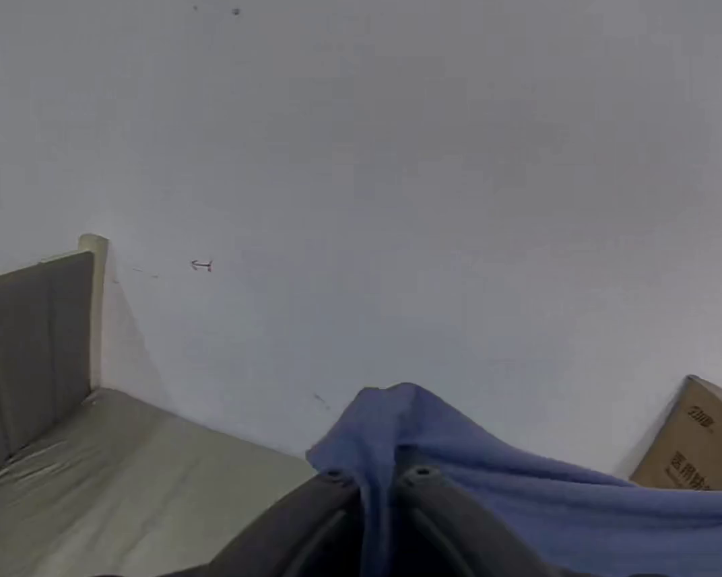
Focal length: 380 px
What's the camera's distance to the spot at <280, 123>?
27.4in
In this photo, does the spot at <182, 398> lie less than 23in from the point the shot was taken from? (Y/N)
N
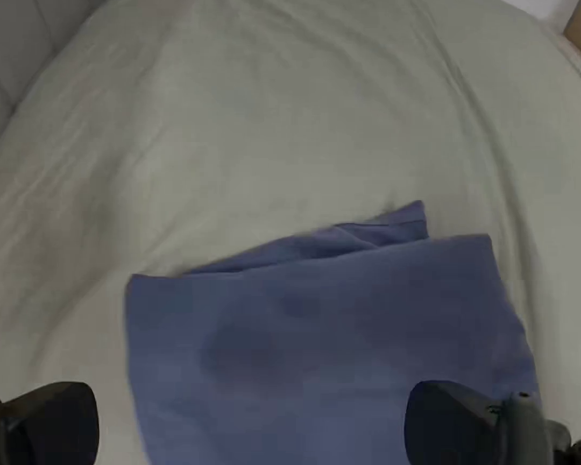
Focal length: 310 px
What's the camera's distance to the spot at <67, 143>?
9.7in
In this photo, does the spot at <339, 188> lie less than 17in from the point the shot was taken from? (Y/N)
Y
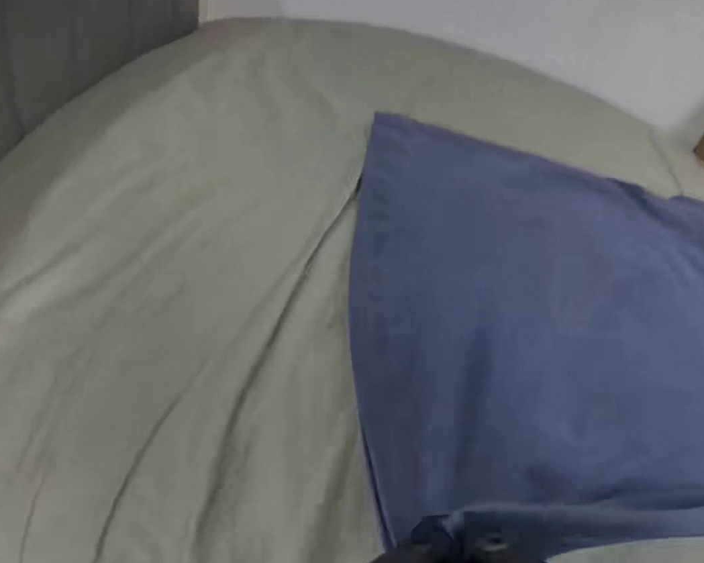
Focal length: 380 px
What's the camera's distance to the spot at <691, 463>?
6.9in
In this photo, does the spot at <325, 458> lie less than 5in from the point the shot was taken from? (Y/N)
N
